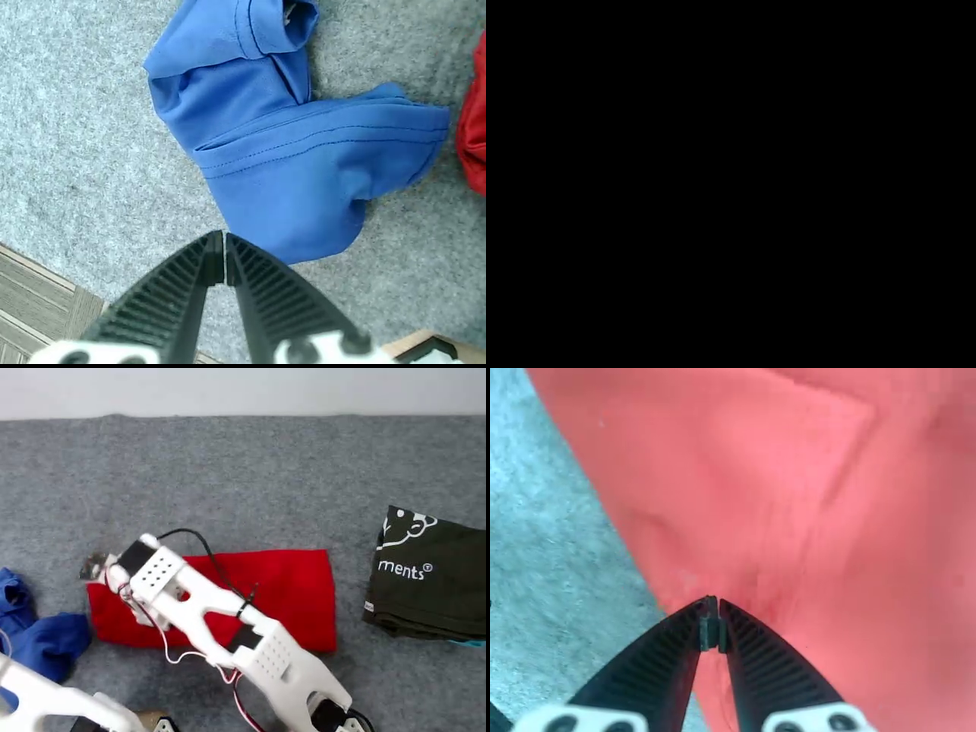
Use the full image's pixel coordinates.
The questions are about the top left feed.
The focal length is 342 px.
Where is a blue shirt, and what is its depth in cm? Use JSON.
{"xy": [303, 175], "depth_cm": 18.0}
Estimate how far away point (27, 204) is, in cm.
29.2
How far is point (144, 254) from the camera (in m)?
0.267
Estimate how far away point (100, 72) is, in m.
0.260
